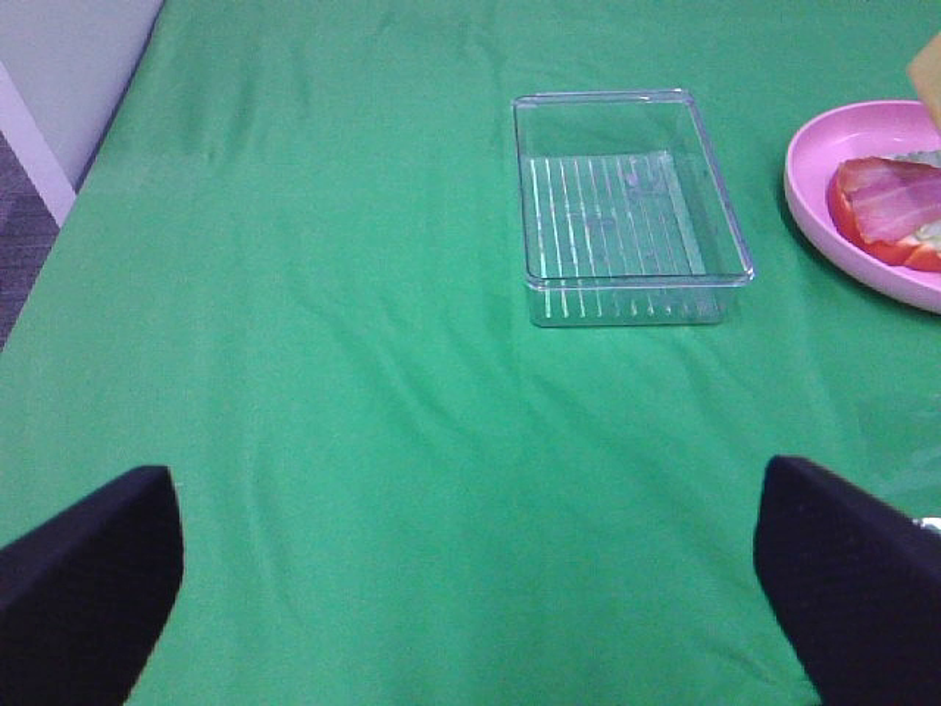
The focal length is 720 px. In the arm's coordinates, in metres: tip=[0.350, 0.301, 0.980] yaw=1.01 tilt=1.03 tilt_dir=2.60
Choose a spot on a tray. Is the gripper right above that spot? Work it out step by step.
Tray: at (625, 206)
Where the gripper would land: below the image
Error right in the image ≈ 0.115 m
Error up in the image ≈ 0.346 m
Image right, in the arm's axes = (cos(yaw), sin(yaw)) = (cos(1.01), sin(1.01)) = (0.532, 0.847)
Image up, in the arm's axes = (-sin(yaw), cos(yaw)) = (-0.847, 0.532)
Move = error right · image right + error up · image up = 0.115 · (0.532, 0.847) + 0.346 · (-0.847, 0.532) = (-0.232, 0.281) m
Goal = tip + move = (0.350, 0.301) + (-0.232, 0.281) = (0.118, 0.582) m
Length of the move = √((-0.232)² + 0.281²) = 0.364 m
Lined up (within 0.02 m)? 0.364 ≥ 0.02, so no
